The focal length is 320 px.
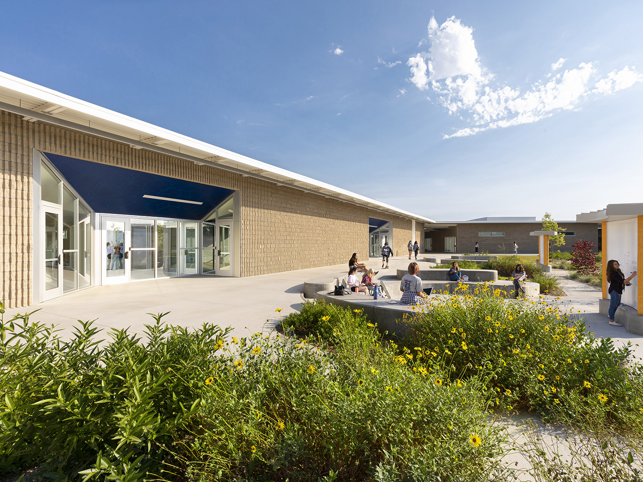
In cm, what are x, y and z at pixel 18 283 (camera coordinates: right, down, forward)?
(-718, 102, 789)

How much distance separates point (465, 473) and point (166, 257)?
50.5 feet

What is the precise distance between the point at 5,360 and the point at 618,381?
518 cm

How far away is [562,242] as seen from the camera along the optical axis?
89.4ft

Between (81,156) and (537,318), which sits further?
(81,156)

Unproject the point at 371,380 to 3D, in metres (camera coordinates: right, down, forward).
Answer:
(0.37, 1.03, 2.32)

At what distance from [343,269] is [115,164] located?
39.1ft

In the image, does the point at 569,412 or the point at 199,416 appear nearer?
the point at 199,416

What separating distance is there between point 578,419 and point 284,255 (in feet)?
49.3

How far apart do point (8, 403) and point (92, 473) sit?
2.51 feet

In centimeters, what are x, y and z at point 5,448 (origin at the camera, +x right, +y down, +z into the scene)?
(-201, 133, 212)

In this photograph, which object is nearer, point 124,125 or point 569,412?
point 569,412

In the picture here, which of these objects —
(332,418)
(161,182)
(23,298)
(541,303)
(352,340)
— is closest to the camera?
(332,418)

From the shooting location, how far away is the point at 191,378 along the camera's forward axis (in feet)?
7.90

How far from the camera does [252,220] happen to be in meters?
15.1

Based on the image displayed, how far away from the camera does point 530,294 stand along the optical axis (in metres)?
10.0

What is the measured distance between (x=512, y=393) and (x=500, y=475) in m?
1.26

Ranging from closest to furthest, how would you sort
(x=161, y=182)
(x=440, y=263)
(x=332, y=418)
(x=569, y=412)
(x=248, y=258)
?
(x=332, y=418) < (x=569, y=412) < (x=161, y=182) < (x=248, y=258) < (x=440, y=263)

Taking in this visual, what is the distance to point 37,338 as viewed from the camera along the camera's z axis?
246 cm

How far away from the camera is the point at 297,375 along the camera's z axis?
2424 millimetres

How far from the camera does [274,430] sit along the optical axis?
2131 millimetres

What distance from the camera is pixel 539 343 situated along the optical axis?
3.60 metres

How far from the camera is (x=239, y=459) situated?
191 centimetres
